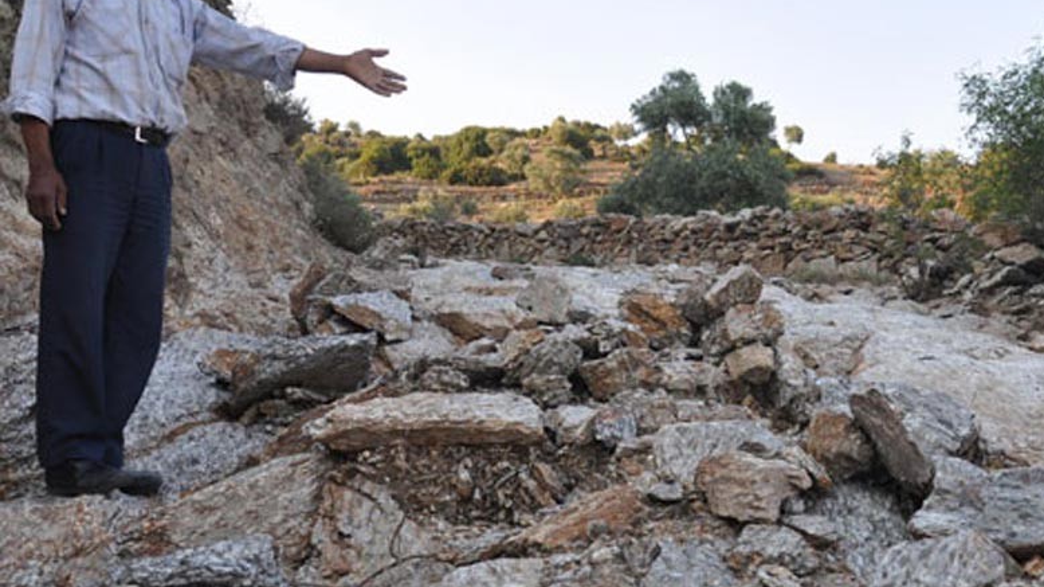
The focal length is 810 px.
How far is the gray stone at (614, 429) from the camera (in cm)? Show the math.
Edges: (591, 429), (638, 429)
True size ≈ 14.8 cm
Size in the image = 638 − 591 = 47 px
Depth = focal length × true size ÷ size in the image = 810 × 14.8 ÷ 47 = 255.1 cm
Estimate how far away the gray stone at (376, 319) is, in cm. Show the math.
Edges: (332, 297), (410, 337)
True size ≈ 40.7 cm
Size in the image = √((410 − 332)² + (337 − 297)²) = 88 px
Depth = focal length × true size ÷ size in the image = 810 × 40.7 ÷ 88 = 374.6 cm
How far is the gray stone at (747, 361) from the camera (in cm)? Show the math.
Edges: (723, 364), (776, 364)
True size ≈ 20.8 cm
Size in the image = 776 − 723 = 53 px
Depth = focal length × true size ÷ size in the image = 810 × 20.8 ÷ 53 = 317.9 cm
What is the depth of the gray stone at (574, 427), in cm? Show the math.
Edges: (544, 414), (598, 414)
True size ≈ 16.9 cm
Size in the image = 598 − 544 = 54 px
Depth = focal length × true size ÷ size in the image = 810 × 16.9 ÷ 54 = 253.5 cm
